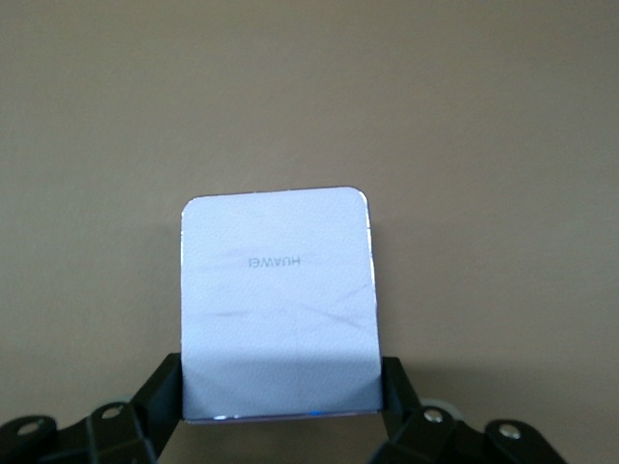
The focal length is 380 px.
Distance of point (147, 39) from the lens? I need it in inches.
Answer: 8.2 inches.
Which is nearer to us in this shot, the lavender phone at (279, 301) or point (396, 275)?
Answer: The lavender phone at (279, 301).
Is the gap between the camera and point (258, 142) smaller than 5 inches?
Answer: No.
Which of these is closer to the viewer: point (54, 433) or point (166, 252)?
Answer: Point (54, 433).
